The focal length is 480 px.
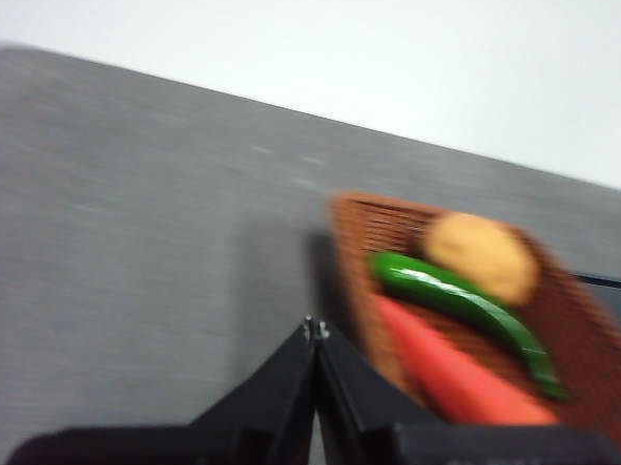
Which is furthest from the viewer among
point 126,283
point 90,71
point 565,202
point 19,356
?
point 565,202

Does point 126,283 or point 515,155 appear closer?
point 126,283

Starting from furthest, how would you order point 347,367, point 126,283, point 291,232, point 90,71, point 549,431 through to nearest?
point 90,71
point 291,232
point 126,283
point 347,367
point 549,431

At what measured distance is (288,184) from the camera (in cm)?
51.6

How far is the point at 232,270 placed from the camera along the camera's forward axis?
0.36 m

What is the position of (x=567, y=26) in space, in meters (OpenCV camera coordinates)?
(0.401, -0.321, 0.745)

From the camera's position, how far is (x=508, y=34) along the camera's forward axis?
74.0cm

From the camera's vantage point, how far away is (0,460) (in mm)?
199

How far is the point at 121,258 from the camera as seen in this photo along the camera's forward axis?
13.02 inches

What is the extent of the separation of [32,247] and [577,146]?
2.887ft

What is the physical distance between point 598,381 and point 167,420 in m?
0.27

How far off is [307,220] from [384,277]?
126mm

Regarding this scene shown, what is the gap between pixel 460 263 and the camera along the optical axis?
0.36 metres

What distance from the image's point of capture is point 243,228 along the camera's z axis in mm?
410

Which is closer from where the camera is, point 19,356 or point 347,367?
point 347,367

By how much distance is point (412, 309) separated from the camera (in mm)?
362

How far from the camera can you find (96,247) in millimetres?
333

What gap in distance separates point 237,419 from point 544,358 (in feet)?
1.05

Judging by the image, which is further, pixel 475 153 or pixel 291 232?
pixel 475 153

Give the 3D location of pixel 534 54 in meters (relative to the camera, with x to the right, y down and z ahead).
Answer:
(0.356, -0.285, 0.763)

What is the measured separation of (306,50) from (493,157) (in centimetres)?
38.8

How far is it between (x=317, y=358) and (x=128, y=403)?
16.8 centimetres

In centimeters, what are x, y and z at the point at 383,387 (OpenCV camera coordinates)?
(1.4, 3.0, 9.1)
